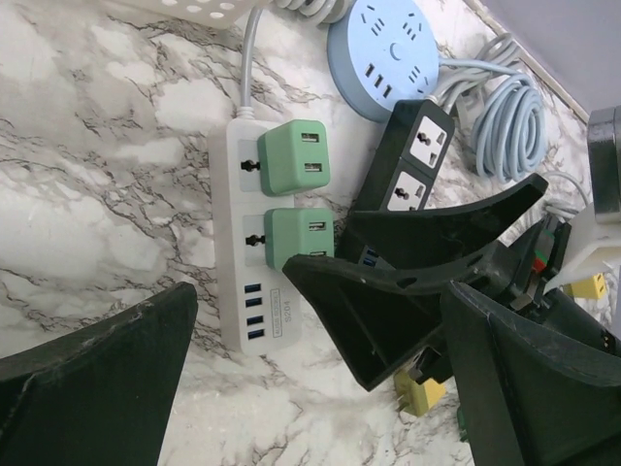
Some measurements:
| fingertip-to-round blue hub at pixel 382,45 lateral offset | right by 1.8 in |
| fingertips → the black socket strip at pixel 414,159 | 9.0 in |
| the round blue hub at pixel 382,45 approach depth from the gripper tips | 10.7 in |
